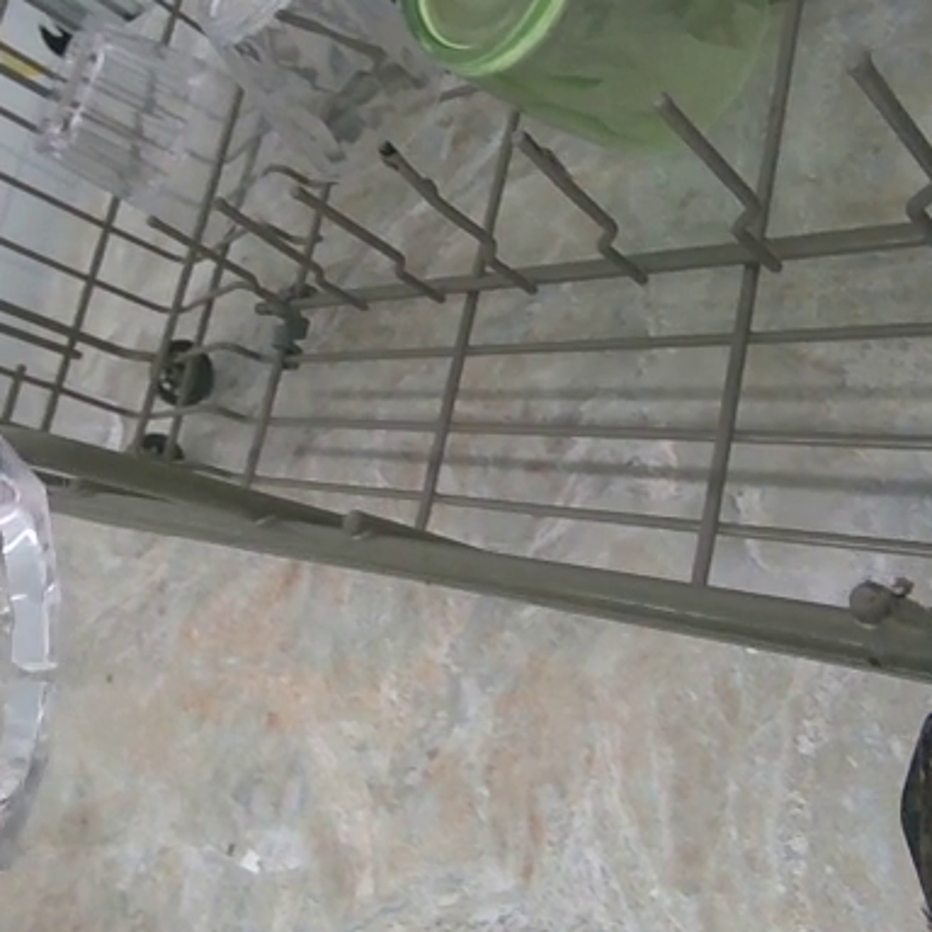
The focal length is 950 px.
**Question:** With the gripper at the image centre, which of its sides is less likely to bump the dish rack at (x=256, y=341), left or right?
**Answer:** Right.

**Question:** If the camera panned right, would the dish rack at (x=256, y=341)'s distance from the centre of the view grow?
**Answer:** Yes.

